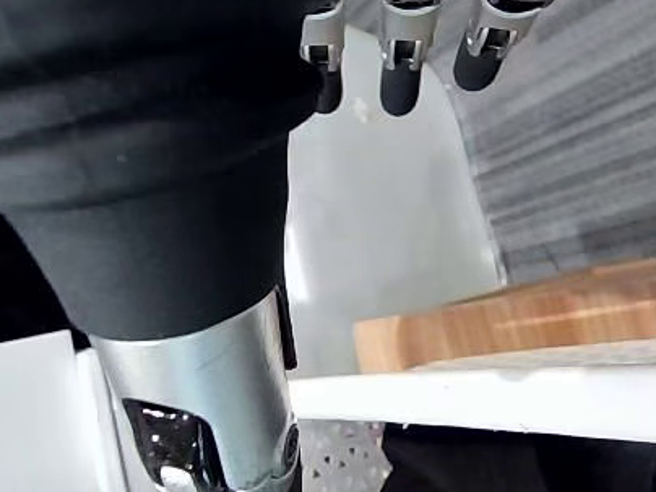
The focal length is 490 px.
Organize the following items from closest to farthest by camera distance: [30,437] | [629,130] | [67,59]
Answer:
[67,59] → [30,437] → [629,130]

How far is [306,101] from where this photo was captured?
0.066 metres

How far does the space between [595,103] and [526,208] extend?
0.176m

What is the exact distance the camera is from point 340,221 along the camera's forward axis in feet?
1.989

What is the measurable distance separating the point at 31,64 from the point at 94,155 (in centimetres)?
1.1

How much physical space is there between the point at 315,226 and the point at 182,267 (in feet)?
1.694

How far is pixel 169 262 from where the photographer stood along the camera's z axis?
6.2 centimetres

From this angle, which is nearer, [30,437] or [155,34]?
[155,34]

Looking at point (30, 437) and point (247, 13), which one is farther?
point (30, 437)

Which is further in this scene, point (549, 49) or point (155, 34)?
point (549, 49)

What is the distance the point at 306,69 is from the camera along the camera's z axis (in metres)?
0.065

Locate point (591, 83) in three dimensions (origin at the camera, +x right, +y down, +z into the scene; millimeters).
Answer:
(346, -215, 653)

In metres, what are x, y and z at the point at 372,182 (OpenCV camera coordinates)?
(0.059, -0.087, 0.663)

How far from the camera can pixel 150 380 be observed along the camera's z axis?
71 mm

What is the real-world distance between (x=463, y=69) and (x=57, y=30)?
183mm

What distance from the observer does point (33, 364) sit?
0.415 metres

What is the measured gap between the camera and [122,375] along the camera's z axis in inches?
2.88

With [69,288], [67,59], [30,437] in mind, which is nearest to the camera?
[67,59]

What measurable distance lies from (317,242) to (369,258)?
0.267 ft

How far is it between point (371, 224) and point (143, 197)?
0.587 meters

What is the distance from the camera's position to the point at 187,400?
7.1 cm

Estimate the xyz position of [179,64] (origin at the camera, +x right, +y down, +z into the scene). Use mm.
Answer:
(-16, -19, 51)

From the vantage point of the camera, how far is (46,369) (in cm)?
41.8
